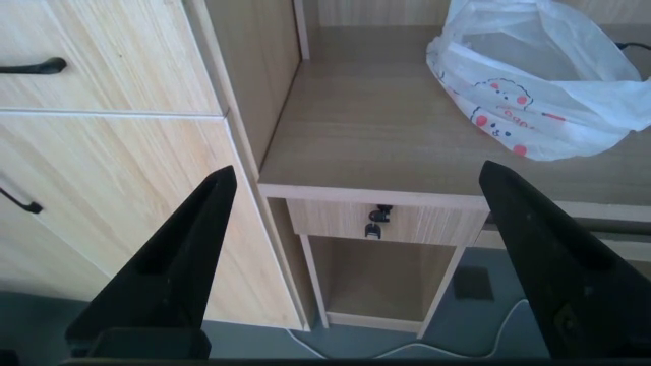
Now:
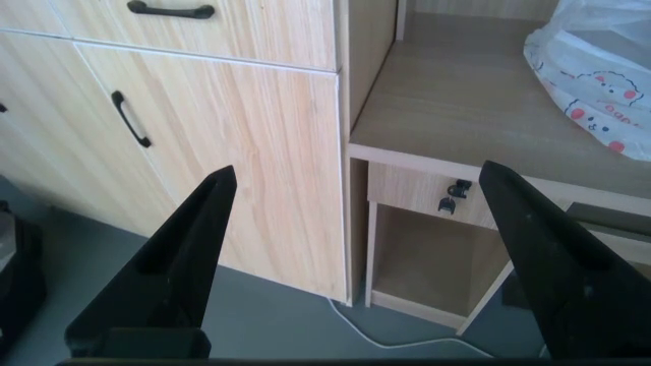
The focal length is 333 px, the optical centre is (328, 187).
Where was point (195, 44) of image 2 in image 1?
[57, 100]
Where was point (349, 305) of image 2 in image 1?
[307, 330]
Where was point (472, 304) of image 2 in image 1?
[426, 308]
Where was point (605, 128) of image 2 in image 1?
[507, 133]
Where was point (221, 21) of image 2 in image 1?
[78, 74]
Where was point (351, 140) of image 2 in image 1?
[260, 180]
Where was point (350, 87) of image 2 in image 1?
[246, 127]
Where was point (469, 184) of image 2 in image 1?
[389, 208]
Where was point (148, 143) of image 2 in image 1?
[37, 209]
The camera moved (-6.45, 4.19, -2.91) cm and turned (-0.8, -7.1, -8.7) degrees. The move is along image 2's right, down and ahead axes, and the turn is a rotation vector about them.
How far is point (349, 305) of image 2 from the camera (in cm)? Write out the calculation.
Match in image 1: (307, 330)
Lens distortion: small
With the camera's turn undone = (307, 330) rotated by (0.8, 7.1, 8.7) degrees = (327, 322)
Shift in x = 327 - 349 = -22 px
Pixels from centre = 327 - 328 = -1 px
Depth = (focal length * move right - pixels from centre * move ahead) / shift = (333 * (-6.45) - (-1) * (-2.91)) / (-22) = (-2147.85 - 2.91) / (-22) = -2150.76 / (-22) = 97.8 cm
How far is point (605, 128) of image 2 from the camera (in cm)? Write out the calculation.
Match in image 1: (507, 133)
Lens distortion: small
With the camera's turn undone = (507, 133) rotated by (0.8, 7.1, 8.7) degrees = (572, 157)
Shift in x = 572 - 605 = -33 px
Pixels from centre = 572 - 328 = 244 px
Depth = (focal length * move right - pixels from centre * move ahead) / shift = (333 * (-6.45) - 244 * (-2.91)) / (-33) = (-2147.85 - (-710.04)) / (-33) = -1437.81 / (-33) = 43.6 cm
